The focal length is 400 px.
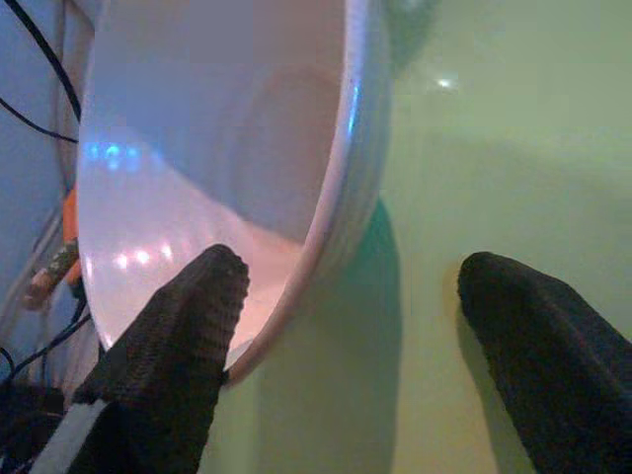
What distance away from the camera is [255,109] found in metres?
0.162

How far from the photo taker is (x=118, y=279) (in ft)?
0.509

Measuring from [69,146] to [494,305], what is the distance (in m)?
0.464

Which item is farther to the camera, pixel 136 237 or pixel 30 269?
pixel 30 269

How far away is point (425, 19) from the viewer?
0.137 meters

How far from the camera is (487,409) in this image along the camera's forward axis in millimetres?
96

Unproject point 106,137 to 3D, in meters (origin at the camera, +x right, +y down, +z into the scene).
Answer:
(-0.091, -0.045, 0.168)

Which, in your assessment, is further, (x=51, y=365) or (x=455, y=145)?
(x=51, y=365)

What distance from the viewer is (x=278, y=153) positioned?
15.5 centimetres

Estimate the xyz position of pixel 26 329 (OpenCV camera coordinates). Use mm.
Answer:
(-340, 98, 458)

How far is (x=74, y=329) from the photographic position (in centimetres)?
45.5

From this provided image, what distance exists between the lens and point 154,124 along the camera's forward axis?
171 millimetres

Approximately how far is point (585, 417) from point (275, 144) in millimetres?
130

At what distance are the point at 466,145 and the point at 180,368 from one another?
99 mm

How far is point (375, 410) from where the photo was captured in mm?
120

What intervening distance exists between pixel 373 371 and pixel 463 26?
11.3 cm

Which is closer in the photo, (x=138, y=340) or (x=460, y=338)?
(x=138, y=340)
